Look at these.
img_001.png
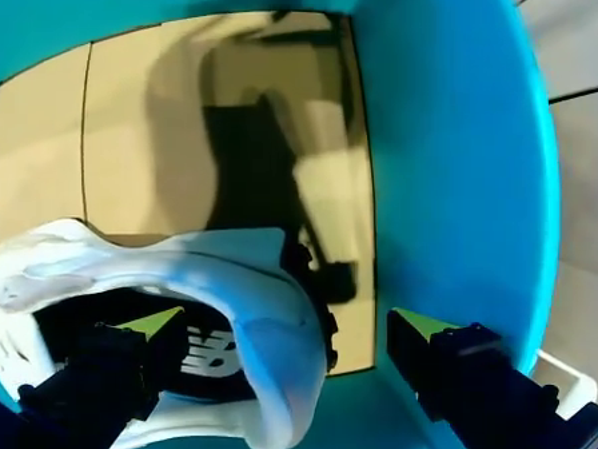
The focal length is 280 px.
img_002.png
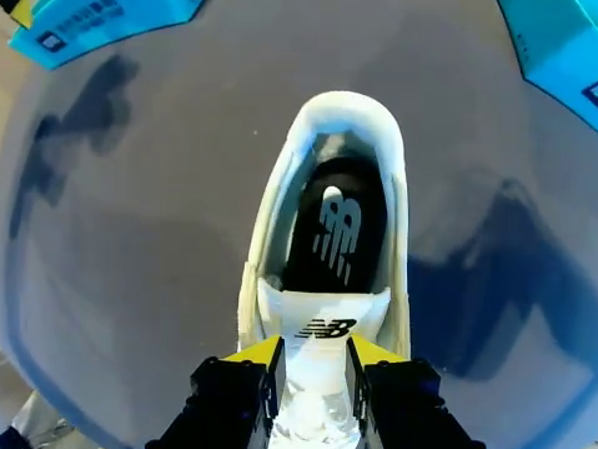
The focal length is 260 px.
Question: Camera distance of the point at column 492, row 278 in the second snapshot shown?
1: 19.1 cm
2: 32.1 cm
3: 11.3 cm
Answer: 1

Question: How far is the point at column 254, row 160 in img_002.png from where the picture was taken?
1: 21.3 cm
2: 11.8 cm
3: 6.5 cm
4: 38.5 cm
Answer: 1

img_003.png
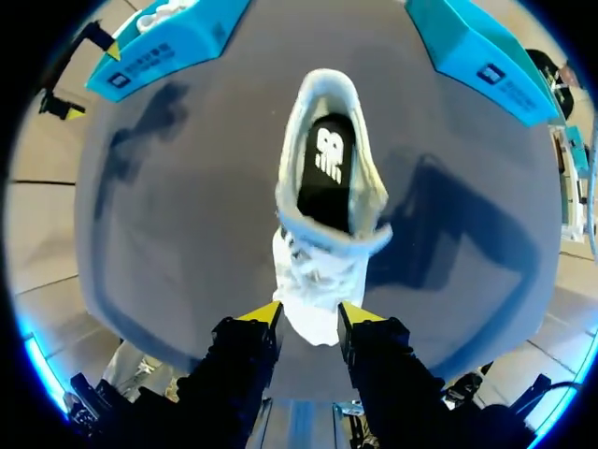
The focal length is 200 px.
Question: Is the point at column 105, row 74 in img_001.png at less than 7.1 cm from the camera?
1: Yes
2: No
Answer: 2

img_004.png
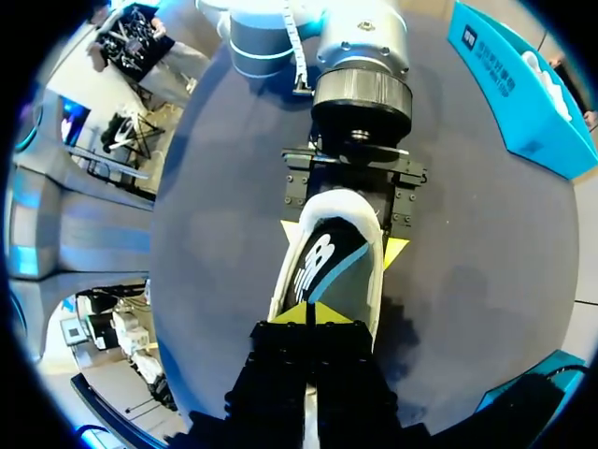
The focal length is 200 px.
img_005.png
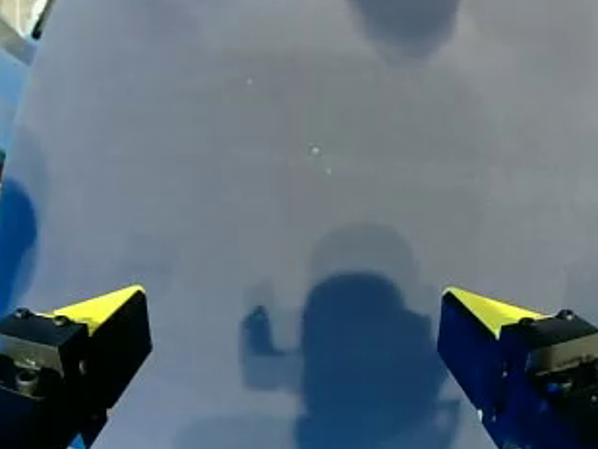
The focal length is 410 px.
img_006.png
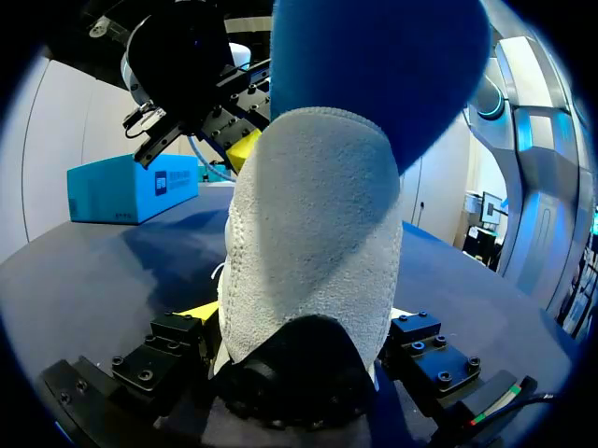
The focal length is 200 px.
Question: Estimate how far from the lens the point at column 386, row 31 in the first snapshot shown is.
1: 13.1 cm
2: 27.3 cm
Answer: 1

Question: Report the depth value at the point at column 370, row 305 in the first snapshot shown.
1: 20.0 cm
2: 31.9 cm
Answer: 1

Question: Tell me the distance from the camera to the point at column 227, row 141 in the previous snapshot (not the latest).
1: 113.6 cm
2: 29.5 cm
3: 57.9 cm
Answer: 2

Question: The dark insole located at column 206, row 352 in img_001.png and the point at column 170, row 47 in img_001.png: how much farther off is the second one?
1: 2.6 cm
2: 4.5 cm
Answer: 1

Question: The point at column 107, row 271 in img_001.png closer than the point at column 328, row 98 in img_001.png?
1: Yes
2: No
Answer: 1

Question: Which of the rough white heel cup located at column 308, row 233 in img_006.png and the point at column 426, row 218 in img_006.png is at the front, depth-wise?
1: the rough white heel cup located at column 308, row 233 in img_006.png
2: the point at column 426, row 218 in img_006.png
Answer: 1

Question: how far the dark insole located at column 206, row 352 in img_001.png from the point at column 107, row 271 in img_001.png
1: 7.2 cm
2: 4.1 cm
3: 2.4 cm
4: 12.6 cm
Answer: 1

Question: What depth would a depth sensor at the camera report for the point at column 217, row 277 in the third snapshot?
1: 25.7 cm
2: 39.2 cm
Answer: 1

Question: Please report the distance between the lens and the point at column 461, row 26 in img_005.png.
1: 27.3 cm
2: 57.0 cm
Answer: 1

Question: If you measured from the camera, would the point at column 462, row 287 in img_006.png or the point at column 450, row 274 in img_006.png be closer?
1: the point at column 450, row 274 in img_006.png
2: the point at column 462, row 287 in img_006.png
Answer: 2

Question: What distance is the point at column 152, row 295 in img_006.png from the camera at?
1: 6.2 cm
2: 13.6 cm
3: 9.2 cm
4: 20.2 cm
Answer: 2

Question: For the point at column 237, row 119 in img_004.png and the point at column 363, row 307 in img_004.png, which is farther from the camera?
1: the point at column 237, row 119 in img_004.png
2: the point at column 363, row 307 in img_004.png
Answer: 1

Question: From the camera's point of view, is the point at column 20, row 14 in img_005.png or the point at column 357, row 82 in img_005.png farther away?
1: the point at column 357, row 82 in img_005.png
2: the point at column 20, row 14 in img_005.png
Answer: 2

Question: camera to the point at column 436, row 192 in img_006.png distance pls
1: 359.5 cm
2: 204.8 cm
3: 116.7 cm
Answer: 2

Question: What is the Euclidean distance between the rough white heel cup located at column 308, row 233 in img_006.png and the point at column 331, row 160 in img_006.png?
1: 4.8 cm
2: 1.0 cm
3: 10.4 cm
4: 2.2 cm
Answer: 4

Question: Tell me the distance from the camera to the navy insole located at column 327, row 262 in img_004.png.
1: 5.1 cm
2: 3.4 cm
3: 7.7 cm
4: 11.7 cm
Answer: 4

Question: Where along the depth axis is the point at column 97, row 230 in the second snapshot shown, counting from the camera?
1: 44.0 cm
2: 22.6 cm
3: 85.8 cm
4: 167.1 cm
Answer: 2

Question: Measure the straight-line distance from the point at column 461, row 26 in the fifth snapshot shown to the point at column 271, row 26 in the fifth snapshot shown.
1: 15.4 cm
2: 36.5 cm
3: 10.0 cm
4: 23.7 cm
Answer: 1

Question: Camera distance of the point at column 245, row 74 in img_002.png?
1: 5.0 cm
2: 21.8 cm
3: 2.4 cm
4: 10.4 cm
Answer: 2

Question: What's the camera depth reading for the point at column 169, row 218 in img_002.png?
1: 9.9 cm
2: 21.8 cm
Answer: 2

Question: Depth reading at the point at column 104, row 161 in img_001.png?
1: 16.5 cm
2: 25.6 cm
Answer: 1

